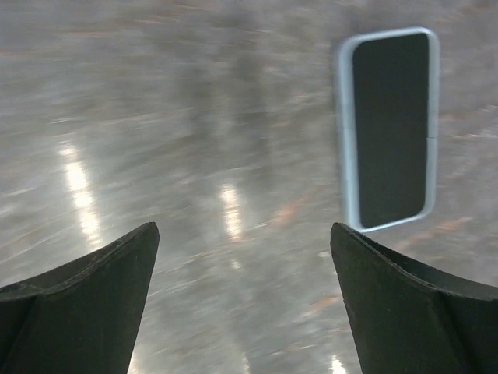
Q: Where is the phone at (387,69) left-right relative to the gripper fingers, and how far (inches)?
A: I'd say 4.3 inches to the right.
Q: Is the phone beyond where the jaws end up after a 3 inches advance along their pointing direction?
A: yes
